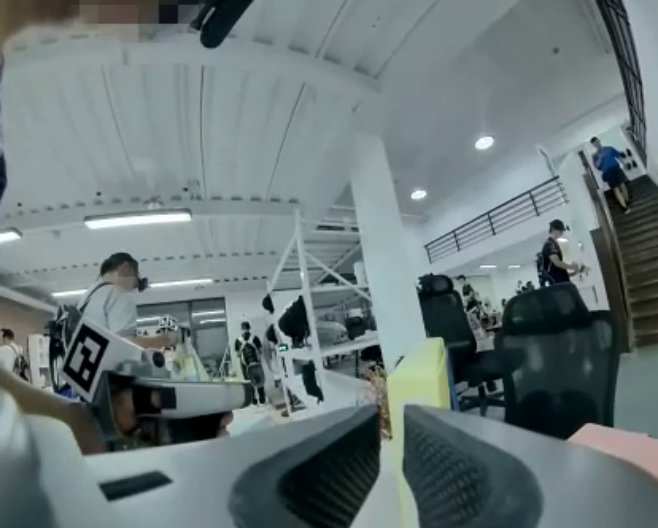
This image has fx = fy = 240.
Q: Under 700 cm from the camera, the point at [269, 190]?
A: Yes.
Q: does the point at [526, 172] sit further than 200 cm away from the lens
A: Yes.
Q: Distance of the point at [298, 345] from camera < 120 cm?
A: No.
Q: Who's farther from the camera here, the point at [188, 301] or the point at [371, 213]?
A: The point at [188, 301] is the farther one.
